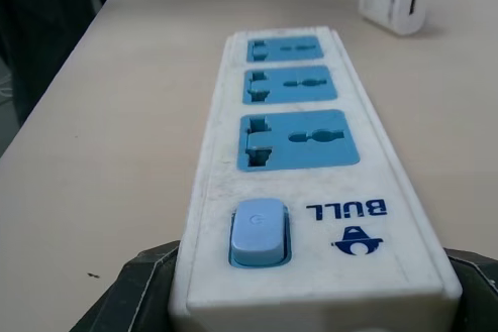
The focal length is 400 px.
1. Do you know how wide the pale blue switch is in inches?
0.4 inches
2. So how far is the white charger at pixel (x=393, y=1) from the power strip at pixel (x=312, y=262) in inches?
9.3 inches
